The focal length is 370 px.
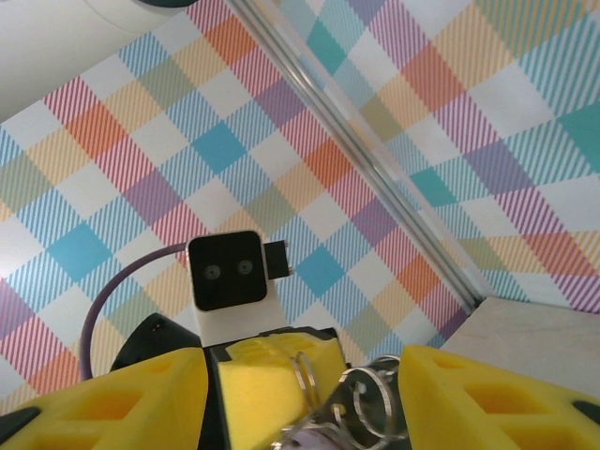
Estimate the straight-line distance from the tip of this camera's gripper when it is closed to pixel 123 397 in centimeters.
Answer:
4.1

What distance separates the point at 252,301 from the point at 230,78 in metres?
0.721

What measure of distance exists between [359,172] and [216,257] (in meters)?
0.705

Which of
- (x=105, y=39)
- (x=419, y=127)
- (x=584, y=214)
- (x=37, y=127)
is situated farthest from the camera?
(x=105, y=39)

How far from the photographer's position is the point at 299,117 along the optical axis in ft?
2.762

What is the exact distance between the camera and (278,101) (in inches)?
32.82

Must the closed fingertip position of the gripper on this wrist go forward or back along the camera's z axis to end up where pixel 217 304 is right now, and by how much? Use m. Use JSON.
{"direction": "forward", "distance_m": 0.107}

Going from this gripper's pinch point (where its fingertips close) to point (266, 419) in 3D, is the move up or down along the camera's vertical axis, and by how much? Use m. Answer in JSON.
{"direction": "down", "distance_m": 0.030}

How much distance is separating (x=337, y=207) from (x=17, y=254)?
65.1cm

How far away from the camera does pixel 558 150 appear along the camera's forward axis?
0.476 metres

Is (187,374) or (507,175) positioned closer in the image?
(187,374)

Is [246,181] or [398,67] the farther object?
[246,181]

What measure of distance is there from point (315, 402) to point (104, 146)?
2.539ft

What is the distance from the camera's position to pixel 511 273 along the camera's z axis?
0.726 metres

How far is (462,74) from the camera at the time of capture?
1.686 ft

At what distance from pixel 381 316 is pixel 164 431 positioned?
83.3 cm

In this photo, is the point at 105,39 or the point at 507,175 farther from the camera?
the point at 105,39

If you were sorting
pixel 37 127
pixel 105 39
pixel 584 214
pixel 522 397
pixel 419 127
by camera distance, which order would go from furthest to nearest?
pixel 105 39 → pixel 37 127 → pixel 419 127 → pixel 584 214 → pixel 522 397

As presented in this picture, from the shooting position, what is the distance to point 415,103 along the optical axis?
62.4cm

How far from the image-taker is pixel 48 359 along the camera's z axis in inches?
27.33

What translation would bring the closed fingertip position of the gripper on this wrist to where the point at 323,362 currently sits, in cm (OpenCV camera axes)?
(0.9, 1.4, 4.1)

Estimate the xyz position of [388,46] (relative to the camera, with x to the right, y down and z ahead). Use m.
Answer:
(0.149, -0.288, 0.587)

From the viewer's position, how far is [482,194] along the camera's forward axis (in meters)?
0.643

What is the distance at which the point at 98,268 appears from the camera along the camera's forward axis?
726 millimetres

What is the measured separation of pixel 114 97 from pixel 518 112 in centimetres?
73.2

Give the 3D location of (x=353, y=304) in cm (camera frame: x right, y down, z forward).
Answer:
(13.2, 17.7, 83.8)

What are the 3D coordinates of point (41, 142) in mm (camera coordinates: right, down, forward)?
(-501, -166, 720)
